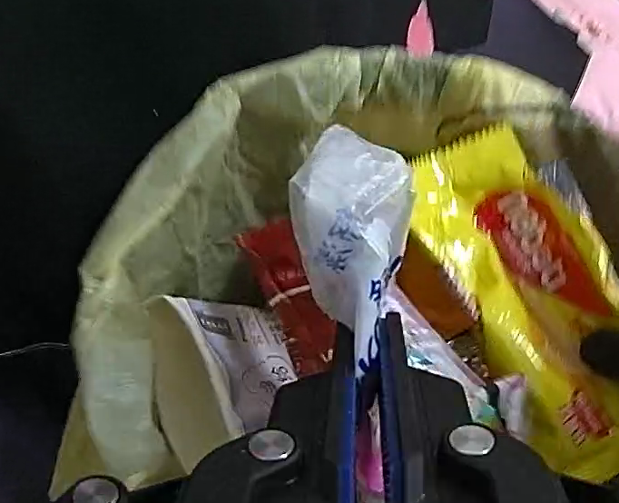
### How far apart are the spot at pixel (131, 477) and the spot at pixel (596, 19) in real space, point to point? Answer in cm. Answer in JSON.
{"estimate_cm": 115.7}

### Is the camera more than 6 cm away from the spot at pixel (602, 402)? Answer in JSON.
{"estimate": true}

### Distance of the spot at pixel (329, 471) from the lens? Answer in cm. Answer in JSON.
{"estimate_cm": 8.0}

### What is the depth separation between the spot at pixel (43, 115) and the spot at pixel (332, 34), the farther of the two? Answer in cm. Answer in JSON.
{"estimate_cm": 17.4}

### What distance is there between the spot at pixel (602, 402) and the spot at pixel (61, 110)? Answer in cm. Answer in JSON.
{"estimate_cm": 18.0}

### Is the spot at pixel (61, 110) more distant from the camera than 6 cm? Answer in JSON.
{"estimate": true}

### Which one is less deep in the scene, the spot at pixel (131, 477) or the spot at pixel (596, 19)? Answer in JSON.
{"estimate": "spot at pixel (131, 477)"}

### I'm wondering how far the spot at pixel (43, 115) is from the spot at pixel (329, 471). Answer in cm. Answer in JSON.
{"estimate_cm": 11.7}

